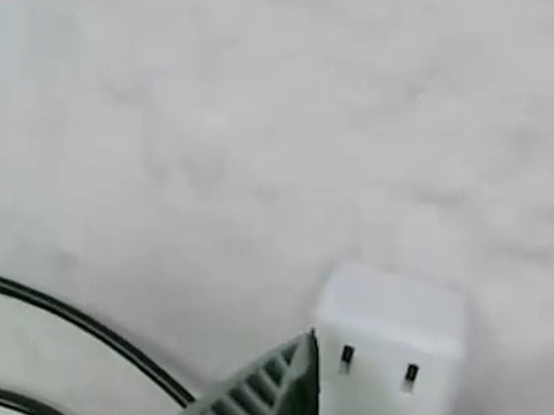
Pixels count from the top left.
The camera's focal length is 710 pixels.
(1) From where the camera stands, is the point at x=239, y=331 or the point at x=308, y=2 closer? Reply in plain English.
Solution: Comparing how far the point at x=239, y=331 and the point at x=308, y=2 are from the camera, the nearer is the point at x=308, y=2.
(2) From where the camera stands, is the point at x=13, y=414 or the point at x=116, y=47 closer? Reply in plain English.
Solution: Comparing how far the point at x=13, y=414 and the point at x=116, y=47 are from the camera, the nearer is the point at x=116, y=47.
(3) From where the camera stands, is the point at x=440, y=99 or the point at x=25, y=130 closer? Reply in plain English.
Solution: Comparing how far the point at x=440, y=99 and the point at x=25, y=130 are from the camera, the nearer is the point at x=440, y=99.
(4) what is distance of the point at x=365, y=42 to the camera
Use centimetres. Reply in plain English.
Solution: The z-distance from the camera to the point at x=365, y=42 is 12.7 cm.
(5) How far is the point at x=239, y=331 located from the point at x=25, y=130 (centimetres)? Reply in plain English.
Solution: Measured point to point, the point at x=239, y=331 and the point at x=25, y=130 are 6.0 cm apart.
